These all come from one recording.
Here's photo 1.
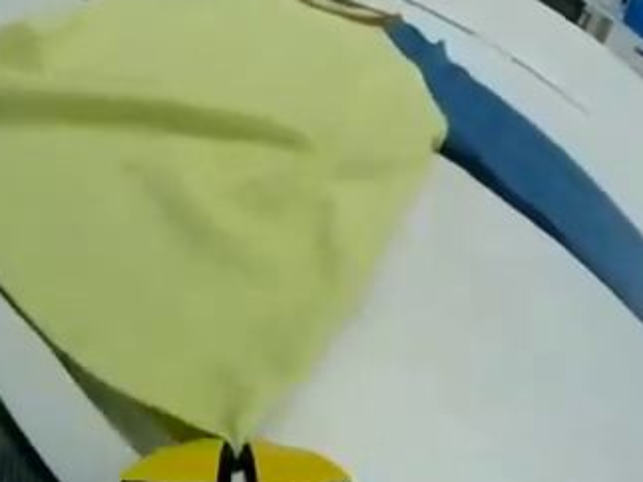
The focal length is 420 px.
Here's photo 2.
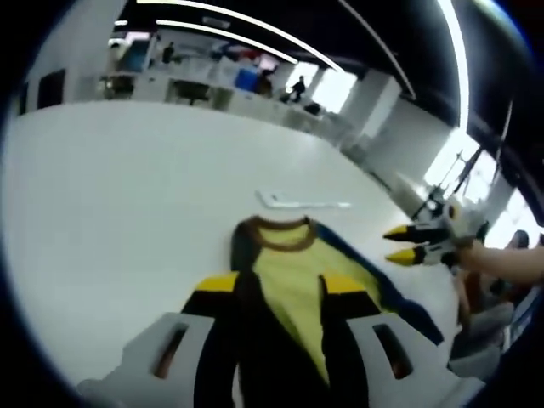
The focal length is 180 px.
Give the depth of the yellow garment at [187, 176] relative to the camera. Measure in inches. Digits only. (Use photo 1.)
8.1
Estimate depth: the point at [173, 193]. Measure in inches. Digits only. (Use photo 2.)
10.3
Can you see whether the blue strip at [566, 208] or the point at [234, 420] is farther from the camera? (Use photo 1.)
blue strip at [566, 208]
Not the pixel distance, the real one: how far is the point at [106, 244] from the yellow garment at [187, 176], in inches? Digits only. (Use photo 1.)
2.2
